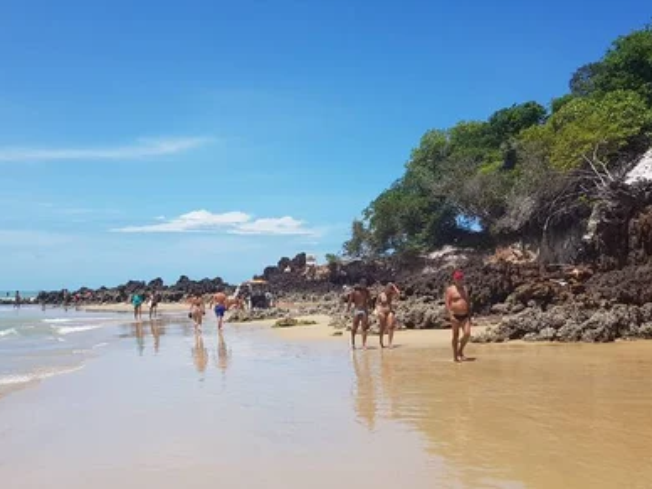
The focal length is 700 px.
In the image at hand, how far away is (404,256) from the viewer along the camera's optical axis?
45.3m

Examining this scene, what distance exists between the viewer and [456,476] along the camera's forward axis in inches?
207

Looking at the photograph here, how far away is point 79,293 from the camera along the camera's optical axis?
3190 inches

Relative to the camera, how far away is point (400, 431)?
690 cm

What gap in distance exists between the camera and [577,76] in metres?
42.0

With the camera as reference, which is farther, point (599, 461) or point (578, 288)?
point (578, 288)

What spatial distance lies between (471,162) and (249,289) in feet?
51.6

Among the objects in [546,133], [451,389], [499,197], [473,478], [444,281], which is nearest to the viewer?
[473,478]

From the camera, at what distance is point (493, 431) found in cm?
665

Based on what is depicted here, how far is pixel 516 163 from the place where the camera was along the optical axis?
117 ft

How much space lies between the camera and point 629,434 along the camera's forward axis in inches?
246

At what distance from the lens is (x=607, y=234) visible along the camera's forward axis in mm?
21207

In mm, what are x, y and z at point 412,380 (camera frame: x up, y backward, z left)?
(-1996, -10222, -1273)

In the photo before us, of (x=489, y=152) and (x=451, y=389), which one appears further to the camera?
(x=489, y=152)

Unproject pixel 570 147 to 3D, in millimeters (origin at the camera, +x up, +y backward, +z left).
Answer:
(3711, -26294, -9316)

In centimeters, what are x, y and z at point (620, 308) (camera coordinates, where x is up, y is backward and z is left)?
(-140, -1513, -648)

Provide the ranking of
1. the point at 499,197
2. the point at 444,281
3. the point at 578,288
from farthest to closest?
the point at 499,197 → the point at 444,281 → the point at 578,288

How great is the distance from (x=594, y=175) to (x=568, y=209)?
5.59ft

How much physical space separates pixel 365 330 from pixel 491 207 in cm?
2288

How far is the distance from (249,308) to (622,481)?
34613 millimetres

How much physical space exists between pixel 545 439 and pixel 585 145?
21.5m

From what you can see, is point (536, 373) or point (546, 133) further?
point (546, 133)

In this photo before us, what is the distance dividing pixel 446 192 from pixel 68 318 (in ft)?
79.1
